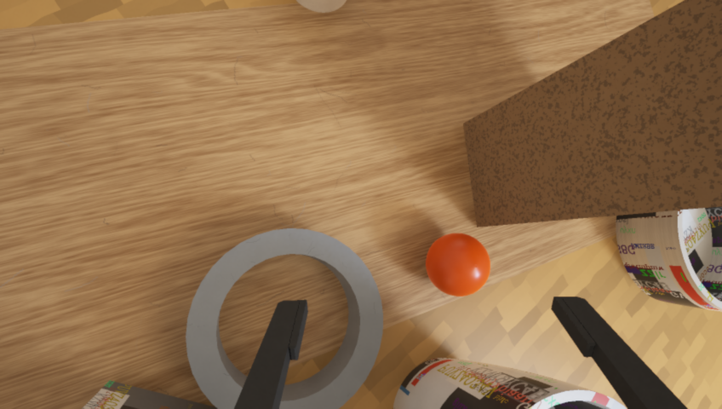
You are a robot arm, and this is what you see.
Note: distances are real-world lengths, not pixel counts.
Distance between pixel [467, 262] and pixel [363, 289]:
6 centimeters
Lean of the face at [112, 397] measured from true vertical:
0 deg
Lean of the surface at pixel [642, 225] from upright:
2 deg
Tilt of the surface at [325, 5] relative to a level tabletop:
82 deg
